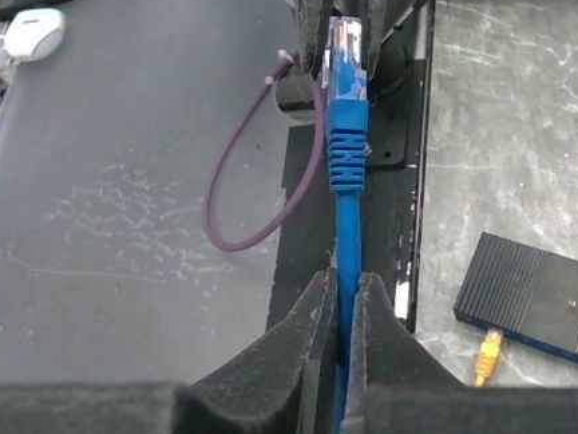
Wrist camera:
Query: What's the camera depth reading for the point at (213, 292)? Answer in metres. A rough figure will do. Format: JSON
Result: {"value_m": 0.52}
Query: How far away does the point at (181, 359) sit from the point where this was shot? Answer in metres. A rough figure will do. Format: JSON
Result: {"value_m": 0.51}
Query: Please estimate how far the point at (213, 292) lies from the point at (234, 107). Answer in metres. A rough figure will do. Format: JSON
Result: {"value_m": 0.19}
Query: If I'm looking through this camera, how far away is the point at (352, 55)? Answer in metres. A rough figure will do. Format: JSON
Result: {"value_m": 0.14}
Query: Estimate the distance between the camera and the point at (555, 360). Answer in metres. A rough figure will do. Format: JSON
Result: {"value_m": 0.40}
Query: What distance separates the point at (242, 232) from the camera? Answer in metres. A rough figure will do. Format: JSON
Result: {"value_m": 0.53}
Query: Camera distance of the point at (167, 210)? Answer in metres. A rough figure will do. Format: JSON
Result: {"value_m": 0.58}
